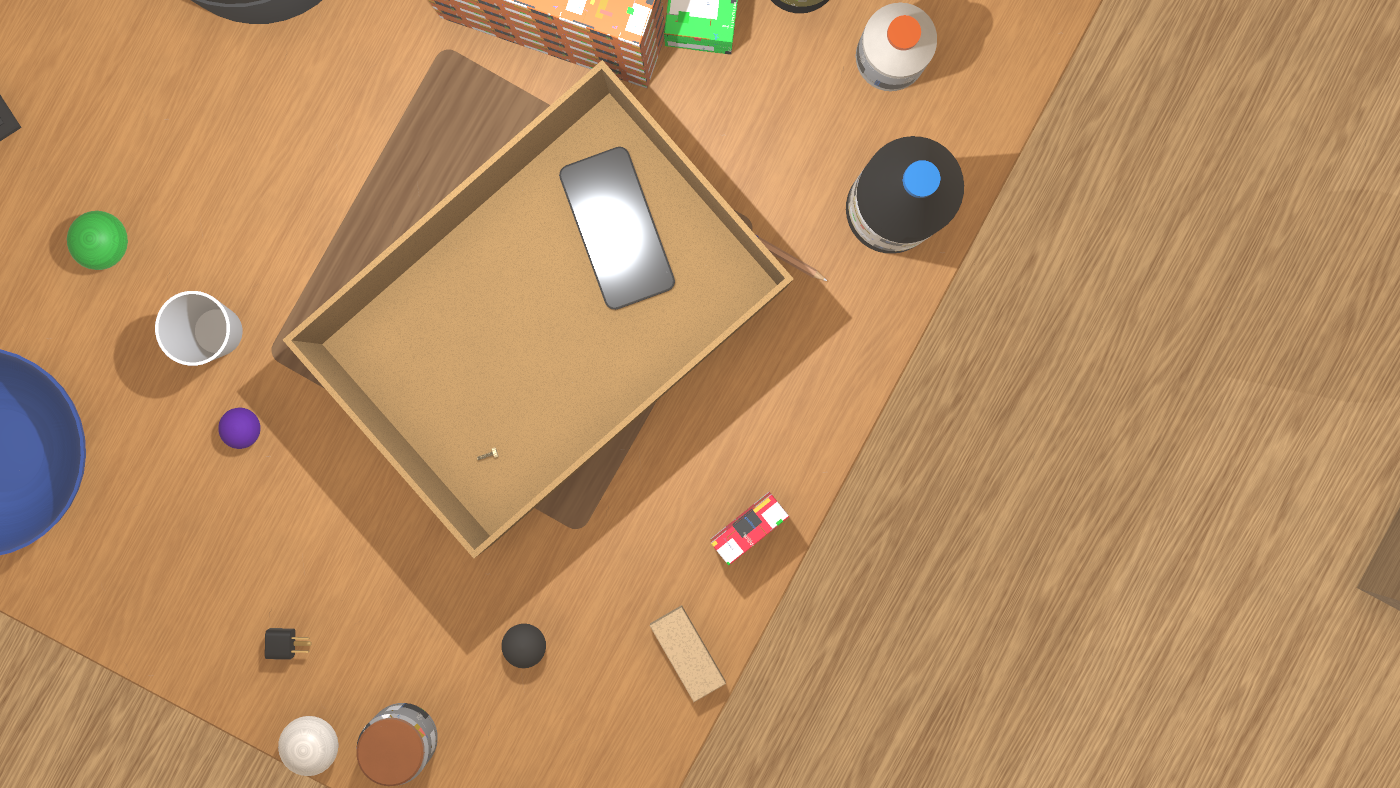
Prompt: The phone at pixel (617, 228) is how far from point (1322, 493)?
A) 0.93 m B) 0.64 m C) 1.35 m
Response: C)

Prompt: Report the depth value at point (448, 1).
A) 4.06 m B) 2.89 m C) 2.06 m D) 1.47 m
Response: C)

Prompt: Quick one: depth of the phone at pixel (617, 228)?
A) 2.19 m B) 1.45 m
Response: A)

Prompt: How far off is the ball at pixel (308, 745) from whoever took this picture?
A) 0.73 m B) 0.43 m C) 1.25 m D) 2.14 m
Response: D)

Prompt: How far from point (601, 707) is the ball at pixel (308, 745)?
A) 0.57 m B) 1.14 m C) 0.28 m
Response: C)

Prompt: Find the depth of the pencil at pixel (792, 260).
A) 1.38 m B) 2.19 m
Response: B)

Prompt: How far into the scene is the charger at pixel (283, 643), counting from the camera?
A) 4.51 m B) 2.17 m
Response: B)

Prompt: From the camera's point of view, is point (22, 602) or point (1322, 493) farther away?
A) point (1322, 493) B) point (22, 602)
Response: A)

